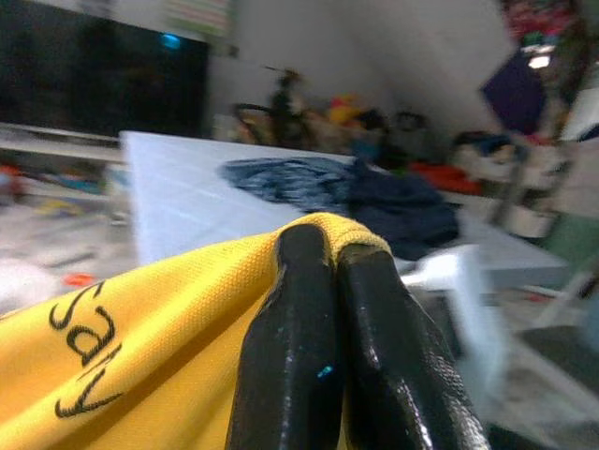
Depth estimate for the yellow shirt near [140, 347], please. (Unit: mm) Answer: 105 millimetres
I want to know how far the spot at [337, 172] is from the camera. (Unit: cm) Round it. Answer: 82 centimetres
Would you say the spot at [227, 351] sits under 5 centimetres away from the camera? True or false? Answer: false
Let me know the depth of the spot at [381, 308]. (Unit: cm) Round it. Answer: 7 centimetres
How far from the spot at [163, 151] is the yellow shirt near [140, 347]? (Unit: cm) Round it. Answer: 87 centimetres
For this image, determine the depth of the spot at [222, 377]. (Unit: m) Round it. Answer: 0.10 metres
